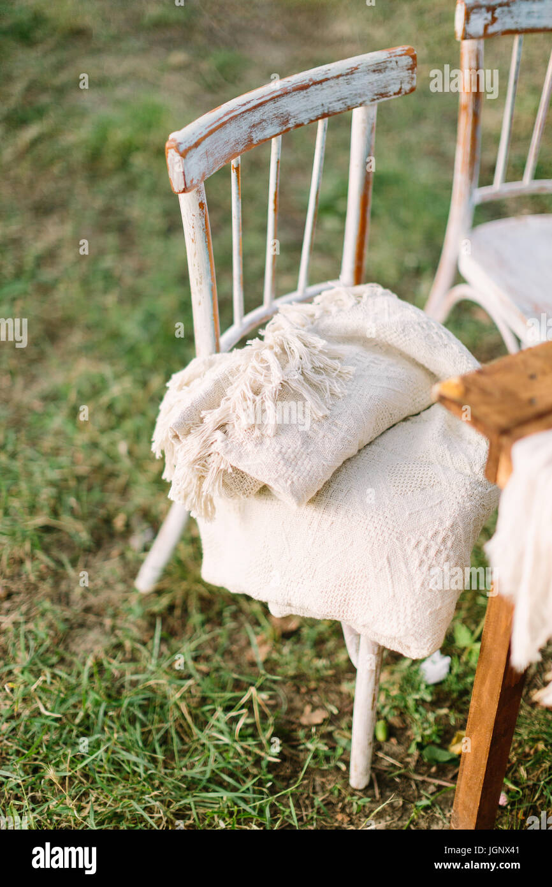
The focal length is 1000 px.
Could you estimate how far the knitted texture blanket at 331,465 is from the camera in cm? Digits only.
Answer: 112.9
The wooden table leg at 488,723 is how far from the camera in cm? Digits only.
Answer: 111.6
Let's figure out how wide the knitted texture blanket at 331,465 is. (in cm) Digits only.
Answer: 42.3
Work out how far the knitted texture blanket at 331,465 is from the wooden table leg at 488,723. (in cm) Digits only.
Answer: 33.6
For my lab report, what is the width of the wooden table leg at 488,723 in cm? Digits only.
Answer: 5.2
